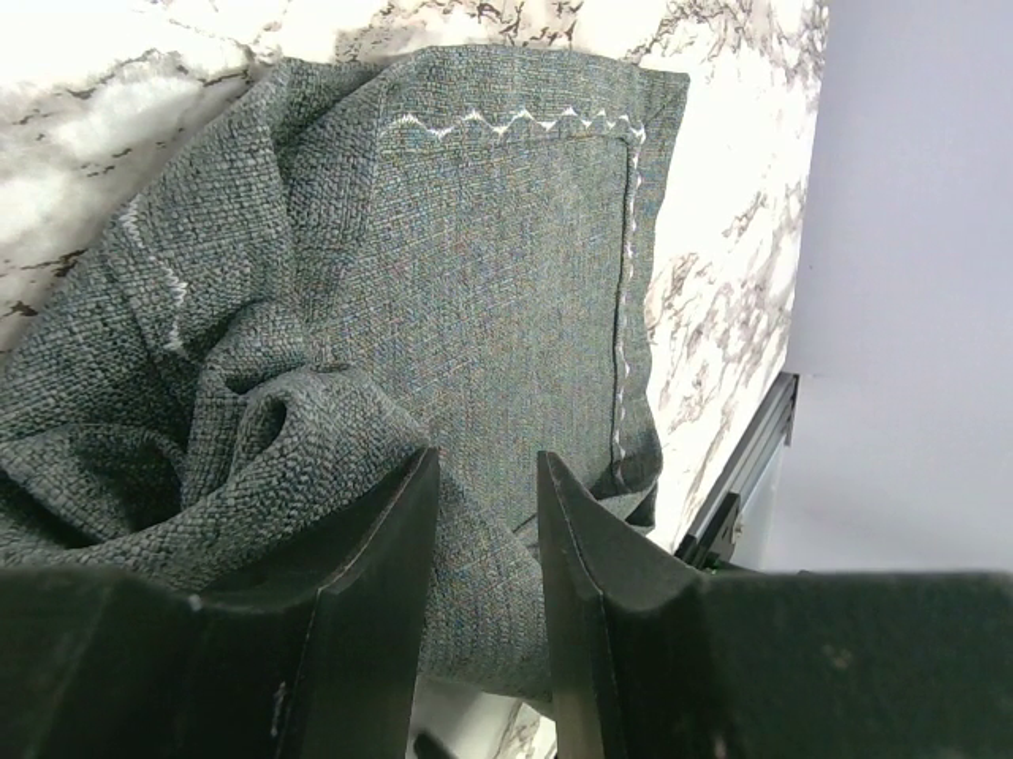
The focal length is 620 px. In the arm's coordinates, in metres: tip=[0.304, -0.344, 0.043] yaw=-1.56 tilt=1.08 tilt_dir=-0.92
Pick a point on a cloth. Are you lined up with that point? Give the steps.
Cloth: at (388, 261)
Spot straight below the gripper: (407, 442)
Offset right in the picture ≈ -0.004 m
Offset up in the picture ≈ 0.047 m
Picture right, in the arm's axes = (cos(yaw), sin(yaw)) = (cos(-1.56), sin(-1.56)) = (0.011, -1.000)
Picture up, in the arm's axes = (-sin(yaw), cos(yaw)) = (1.000, 0.011)
Move = offset right * picture right + offset up * picture up = -0.004 * (0.011, -1.000) + 0.047 * (1.000, 0.011) = (0.047, 0.005) m
New position = tip + move = (0.304, -0.344) + (0.047, 0.005) = (0.351, -0.339) m
Distance to move = sqrt(0.047^2 + 0.005^2) = 0.047 m
Lined up (within 0.02 m)? 0.047 >= 0.02, so no
